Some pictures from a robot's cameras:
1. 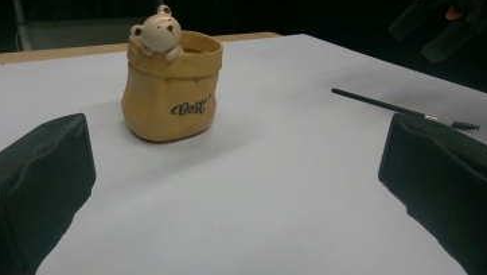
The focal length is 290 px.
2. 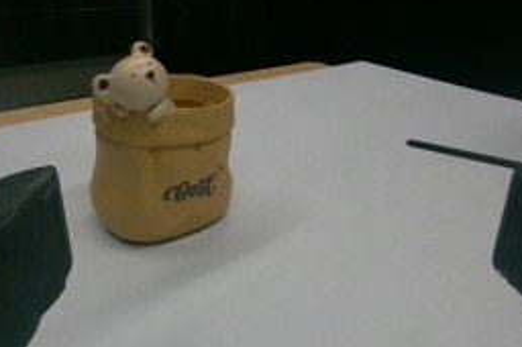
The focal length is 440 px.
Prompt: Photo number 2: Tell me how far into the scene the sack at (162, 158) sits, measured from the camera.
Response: Looks like 225 mm.

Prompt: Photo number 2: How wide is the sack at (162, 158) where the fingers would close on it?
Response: Roughly 71 mm.

